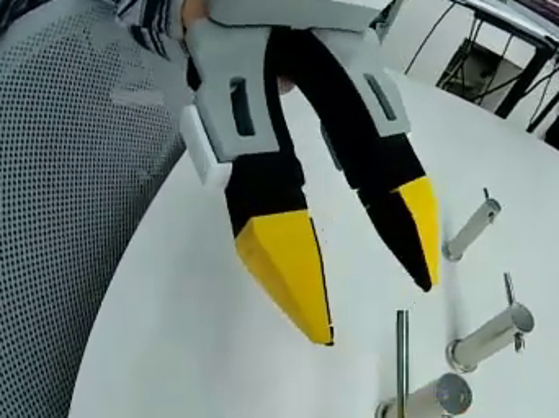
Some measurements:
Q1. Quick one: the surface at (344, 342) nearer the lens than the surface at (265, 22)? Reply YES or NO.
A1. NO.

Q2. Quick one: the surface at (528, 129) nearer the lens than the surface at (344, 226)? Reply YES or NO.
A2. NO.

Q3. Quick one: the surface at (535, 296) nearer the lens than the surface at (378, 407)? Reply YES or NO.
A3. NO.

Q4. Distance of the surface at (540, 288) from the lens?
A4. About 24.5 centimetres.

